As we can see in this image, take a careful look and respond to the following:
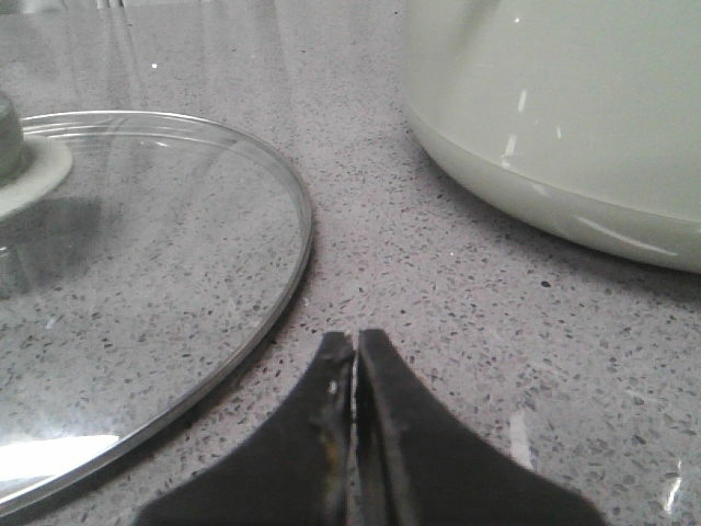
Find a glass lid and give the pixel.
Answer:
(122, 297)

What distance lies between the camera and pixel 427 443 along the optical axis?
2.79 inches

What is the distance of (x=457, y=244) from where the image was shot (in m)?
0.221

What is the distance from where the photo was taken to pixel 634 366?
0.169 meters

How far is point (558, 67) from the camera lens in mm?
176

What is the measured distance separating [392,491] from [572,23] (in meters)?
0.157

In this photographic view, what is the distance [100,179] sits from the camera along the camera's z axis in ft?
0.897

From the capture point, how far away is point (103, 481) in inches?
5.64

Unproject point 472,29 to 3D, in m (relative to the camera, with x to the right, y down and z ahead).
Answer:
(0.044, -0.076, 0.195)

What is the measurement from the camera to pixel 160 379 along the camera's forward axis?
17.0 cm

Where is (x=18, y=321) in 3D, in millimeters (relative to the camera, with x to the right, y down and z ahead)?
(-117, 28, 192)

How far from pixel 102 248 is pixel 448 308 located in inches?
5.66

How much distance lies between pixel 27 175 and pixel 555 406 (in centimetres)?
19.6

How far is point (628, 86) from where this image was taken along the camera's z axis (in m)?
0.163

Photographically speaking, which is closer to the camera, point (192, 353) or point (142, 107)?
point (192, 353)

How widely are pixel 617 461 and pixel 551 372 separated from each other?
3.1 centimetres

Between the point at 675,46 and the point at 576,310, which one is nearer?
the point at 675,46

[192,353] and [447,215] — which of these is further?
[447,215]
